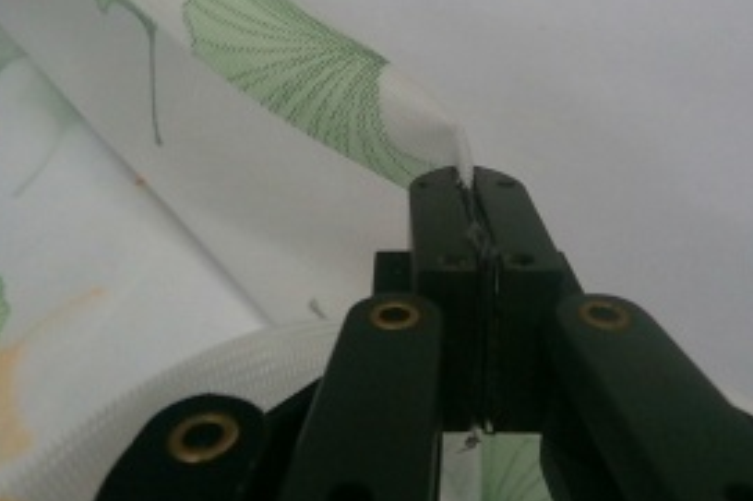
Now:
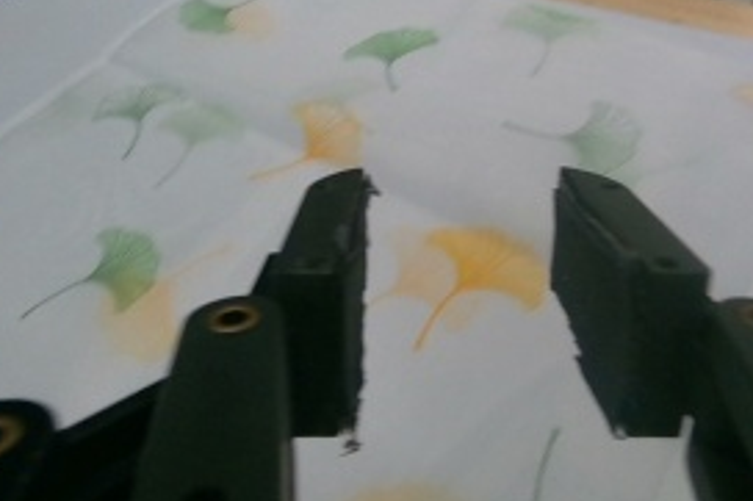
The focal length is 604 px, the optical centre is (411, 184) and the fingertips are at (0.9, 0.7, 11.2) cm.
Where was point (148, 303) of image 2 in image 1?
out of view
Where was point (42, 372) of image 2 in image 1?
out of view
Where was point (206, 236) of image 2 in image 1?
[69, 274]
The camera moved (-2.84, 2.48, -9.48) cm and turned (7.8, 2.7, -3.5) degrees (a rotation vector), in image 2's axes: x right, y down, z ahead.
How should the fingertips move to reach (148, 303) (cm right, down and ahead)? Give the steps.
In image 1: out of view, so can't triangulate
Depth by eye ≈ 26.2 cm
Right of the camera = (x − centre x) × depth / focal length = (148 − 411) × 26.2 / 604 = -11.4 cm
Down from the camera = (y − centre y) × depth / focal length = (303 − 184) × 26.2 / 604 = 5.2 cm
From the fingertips = (right, down, depth) − fingertips = (-11.4, 5.2, 26.2) − (0.9, 0.7, 11.2) = (-12.3, 4.5, 15.0) cm
Between the fingers? no
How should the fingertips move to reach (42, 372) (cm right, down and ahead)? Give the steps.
In image 1: out of view, so can't triangulate
Depth by eye ≈ 24.7 cm
Right of the camera ≈ -15.2 cm
Down from the camera ≈ 7.8 cm
From the fingertips = (right, down, depth) − fingertips = (-15.2, 7.8, 24.7) − (0.9, 0.7, 11.2) = (-16.1, 7.1, 13.5) cm
Between the fingers? no
